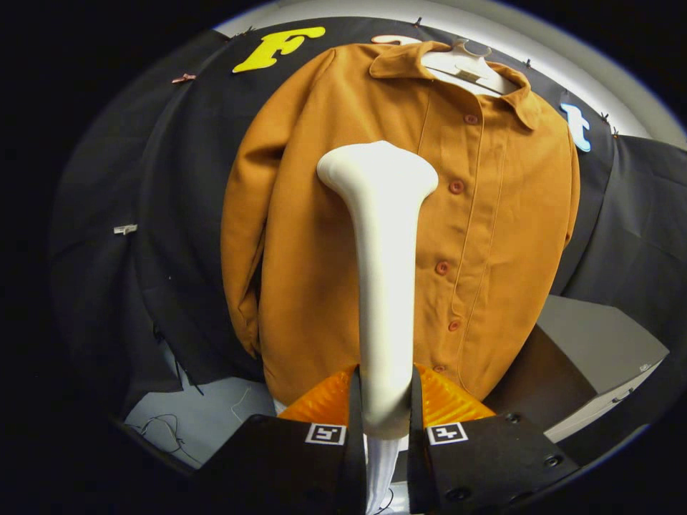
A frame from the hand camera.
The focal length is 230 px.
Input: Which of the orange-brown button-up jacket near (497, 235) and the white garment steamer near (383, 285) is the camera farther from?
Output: It would be the orange-brown button-up jacket.
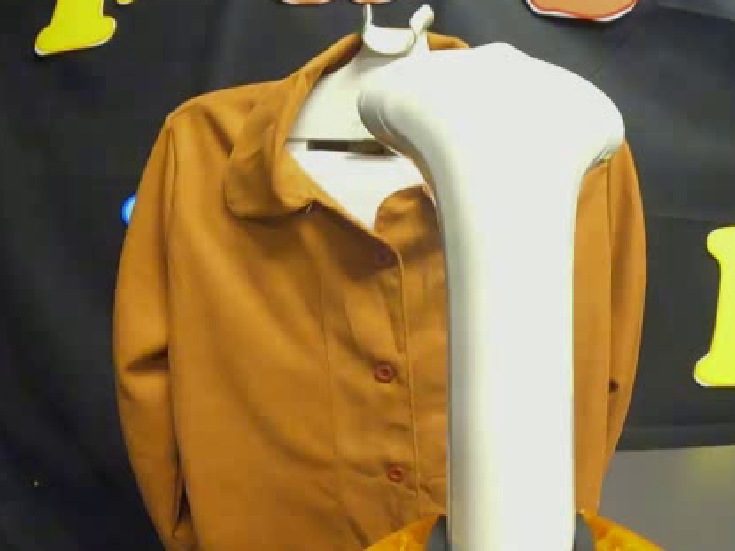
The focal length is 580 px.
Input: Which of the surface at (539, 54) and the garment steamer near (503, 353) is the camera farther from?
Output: It would be the surface at (539, 54).
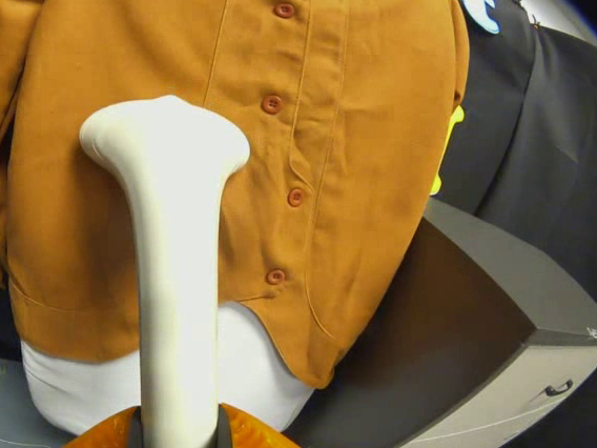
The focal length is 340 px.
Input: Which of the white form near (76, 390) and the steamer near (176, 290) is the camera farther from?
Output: It would be the white form.
